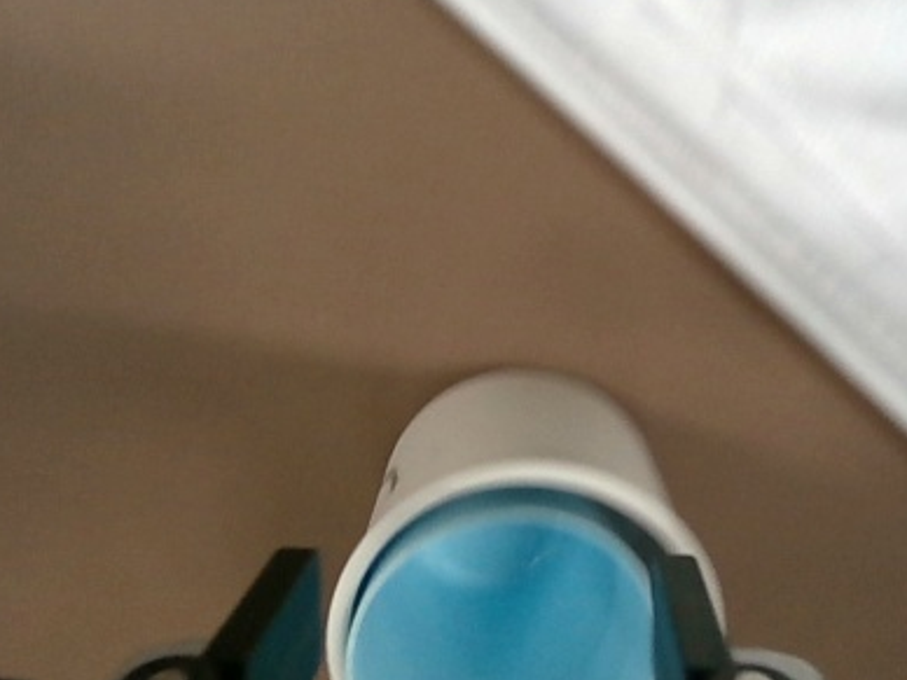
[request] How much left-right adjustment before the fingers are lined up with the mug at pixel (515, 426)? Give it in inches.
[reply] right: 0.1 in
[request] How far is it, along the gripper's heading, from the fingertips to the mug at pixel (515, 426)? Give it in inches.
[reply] about 3.0 in
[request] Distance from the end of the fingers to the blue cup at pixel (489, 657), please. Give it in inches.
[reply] about 4.2 in
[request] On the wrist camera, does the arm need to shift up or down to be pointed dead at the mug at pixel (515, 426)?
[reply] up
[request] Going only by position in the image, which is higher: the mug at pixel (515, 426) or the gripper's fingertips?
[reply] the mug at pixel (515, 426)
